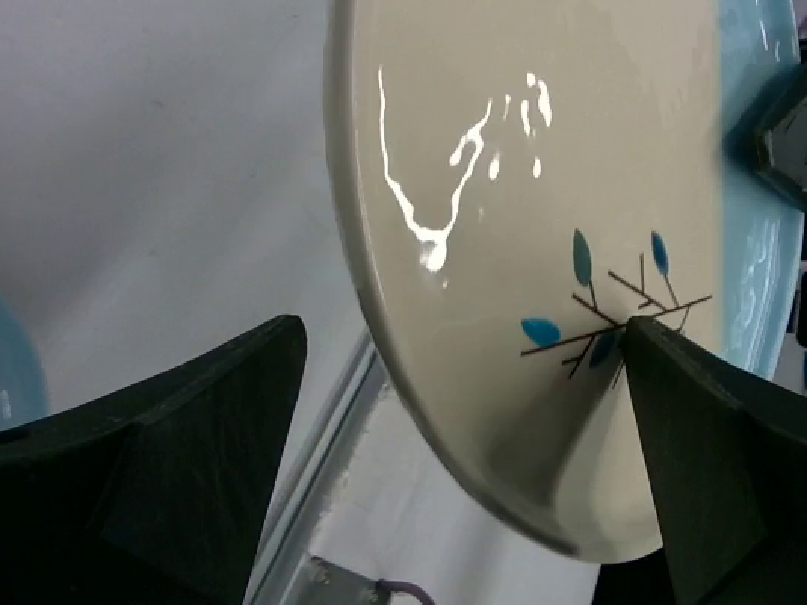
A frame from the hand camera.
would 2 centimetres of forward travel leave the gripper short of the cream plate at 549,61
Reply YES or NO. YES
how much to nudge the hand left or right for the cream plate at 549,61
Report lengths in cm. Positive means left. -2.1
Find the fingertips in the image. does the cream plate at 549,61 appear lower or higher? higher
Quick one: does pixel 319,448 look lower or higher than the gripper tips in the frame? lower
